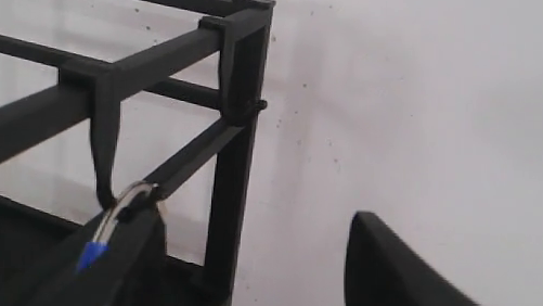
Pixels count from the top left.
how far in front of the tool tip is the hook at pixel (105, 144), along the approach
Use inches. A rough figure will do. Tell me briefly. Around 2 inches forward.
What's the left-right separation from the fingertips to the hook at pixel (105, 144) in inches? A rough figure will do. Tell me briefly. 2 inches left or so.
